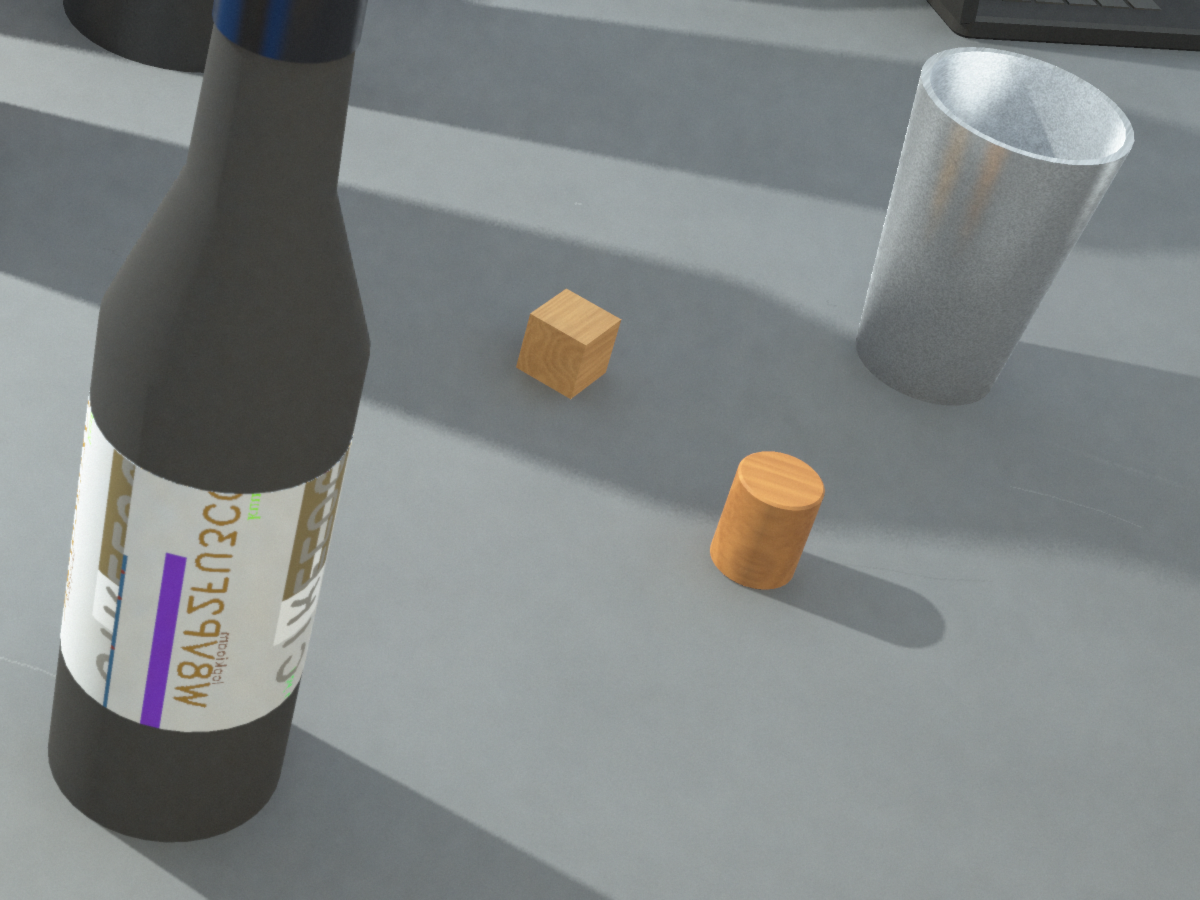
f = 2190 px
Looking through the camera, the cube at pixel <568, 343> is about 72.2cm away.
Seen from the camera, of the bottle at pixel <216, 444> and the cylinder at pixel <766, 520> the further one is the cylinder.
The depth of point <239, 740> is 53.2cm.
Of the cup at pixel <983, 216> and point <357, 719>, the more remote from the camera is the cup at pixel <983, 216>.
